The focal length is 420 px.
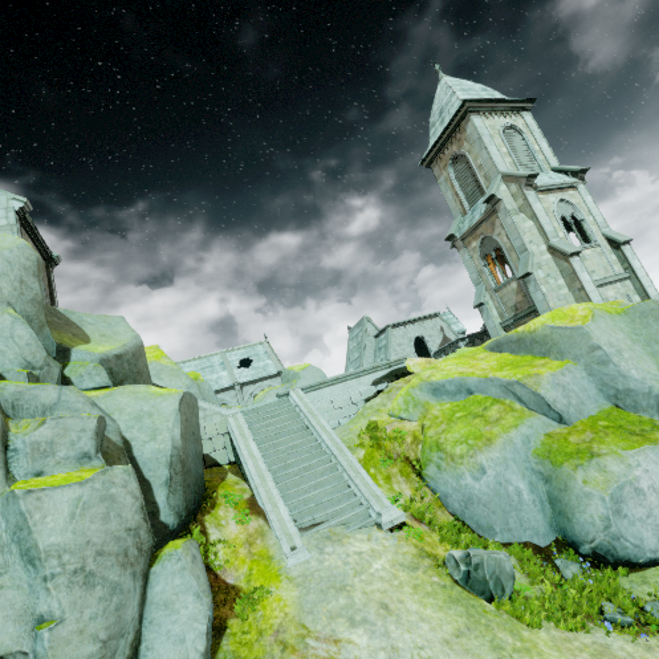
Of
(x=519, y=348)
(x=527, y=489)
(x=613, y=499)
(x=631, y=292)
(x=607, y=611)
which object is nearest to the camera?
(x=607, y=611)

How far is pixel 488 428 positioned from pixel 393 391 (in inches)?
212

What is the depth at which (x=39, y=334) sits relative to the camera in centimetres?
1095

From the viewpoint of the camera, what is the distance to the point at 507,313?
2456 centimetres

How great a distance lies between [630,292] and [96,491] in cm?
2519

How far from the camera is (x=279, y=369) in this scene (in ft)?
181

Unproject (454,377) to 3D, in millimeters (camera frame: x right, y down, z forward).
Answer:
(4706, 1762, 15872)

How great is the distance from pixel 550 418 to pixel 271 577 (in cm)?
948

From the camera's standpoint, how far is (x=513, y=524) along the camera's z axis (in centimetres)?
1185

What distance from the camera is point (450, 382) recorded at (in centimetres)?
1589

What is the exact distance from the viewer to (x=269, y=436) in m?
15.1

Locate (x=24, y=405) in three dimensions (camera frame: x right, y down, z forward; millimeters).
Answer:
(-5766, 1411, 8379)

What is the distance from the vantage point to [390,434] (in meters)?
15.0

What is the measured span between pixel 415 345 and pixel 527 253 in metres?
26.9

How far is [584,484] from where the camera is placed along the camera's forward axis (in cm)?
1099

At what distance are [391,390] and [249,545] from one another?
9.03m

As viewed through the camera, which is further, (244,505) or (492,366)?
(492,366)

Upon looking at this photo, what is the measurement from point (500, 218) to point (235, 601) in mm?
21674

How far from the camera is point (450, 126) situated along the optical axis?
2578 cm

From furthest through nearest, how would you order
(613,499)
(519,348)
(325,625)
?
1. (519,348)
2. (613,499)
3. (325,625)

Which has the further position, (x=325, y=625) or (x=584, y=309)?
(x=584, y=309)

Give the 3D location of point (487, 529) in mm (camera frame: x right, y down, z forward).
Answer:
(4425, 5551, 12012)
